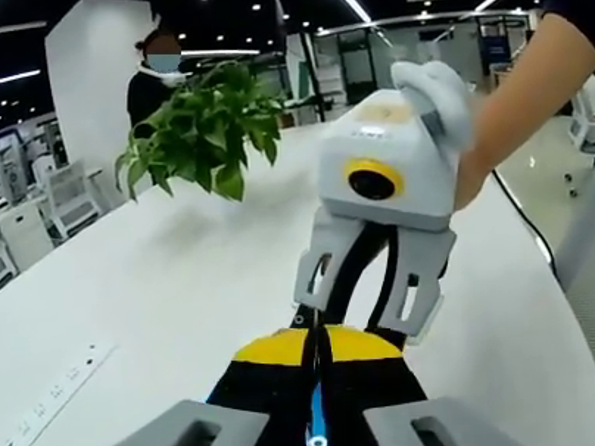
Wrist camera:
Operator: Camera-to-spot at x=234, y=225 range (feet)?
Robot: 2.2 ft
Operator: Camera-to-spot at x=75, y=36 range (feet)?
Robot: 7.1 ft
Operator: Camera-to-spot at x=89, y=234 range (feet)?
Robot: 2.7 ft
